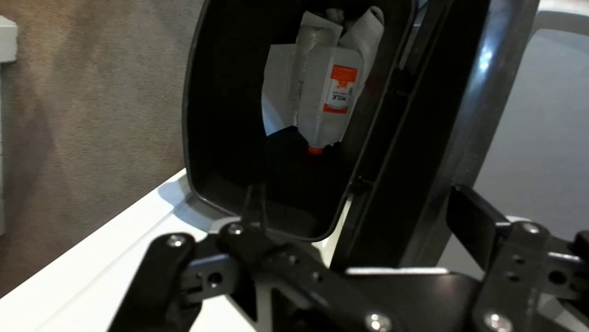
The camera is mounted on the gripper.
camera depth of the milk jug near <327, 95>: 73.0cm.
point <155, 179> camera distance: 120.6cm.
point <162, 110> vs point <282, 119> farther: Point <162, 110>.
